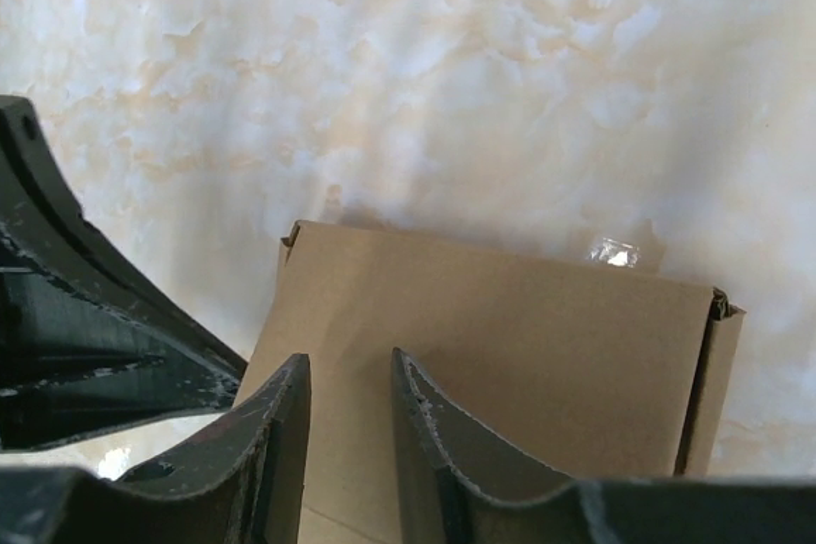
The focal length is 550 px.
1. Which side of the fingers is the plain brown cardboard box at (x=598, y=367) on, and how far over?
59 millimeters to the right
